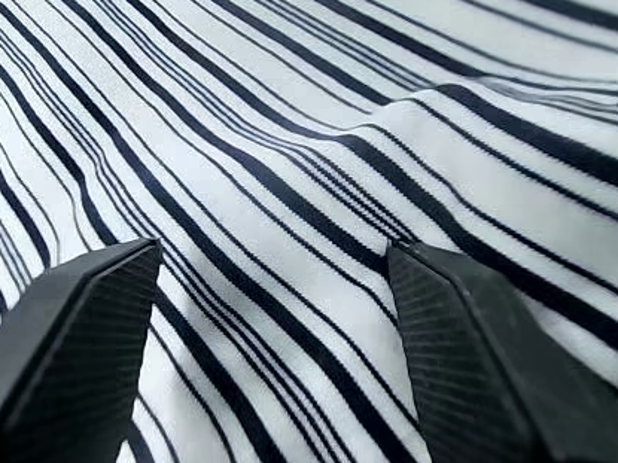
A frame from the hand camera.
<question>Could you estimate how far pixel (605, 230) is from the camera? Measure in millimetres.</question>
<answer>85</answer>
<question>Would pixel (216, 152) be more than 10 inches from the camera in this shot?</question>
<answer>no</answer>
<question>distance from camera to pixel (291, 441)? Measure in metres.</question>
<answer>0.094</answer>
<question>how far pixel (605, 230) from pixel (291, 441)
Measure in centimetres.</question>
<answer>7.3</answer>
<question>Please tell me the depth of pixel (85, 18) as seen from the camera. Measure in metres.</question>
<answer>0.181</answer>
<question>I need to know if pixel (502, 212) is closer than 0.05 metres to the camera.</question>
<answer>no</answer>
